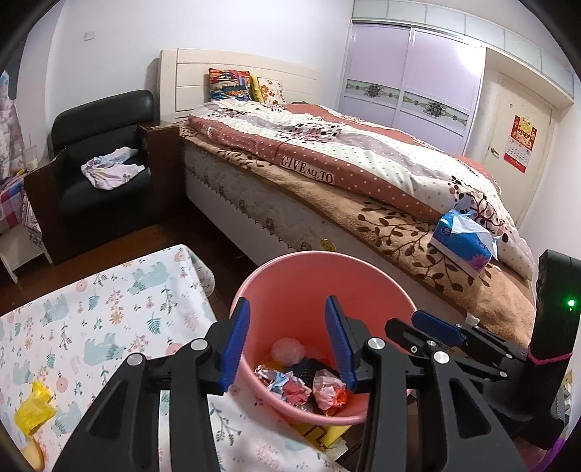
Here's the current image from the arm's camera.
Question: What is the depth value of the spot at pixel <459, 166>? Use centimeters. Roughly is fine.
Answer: It's 57 centimeters away.

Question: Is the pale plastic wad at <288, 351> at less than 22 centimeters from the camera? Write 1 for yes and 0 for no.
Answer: 0

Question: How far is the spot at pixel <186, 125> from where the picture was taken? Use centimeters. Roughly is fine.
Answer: About 113 centimeters.

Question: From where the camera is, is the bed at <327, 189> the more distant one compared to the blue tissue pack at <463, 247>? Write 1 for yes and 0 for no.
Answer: 1

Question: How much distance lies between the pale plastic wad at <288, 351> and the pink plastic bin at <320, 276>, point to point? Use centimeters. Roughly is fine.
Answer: About 16 centimeters apart.

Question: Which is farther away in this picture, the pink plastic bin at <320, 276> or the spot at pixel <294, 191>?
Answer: The spot at pixel <294, 191> is deeper.

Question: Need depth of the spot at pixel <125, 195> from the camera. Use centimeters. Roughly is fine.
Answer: I'd estimate 86 centimeters.

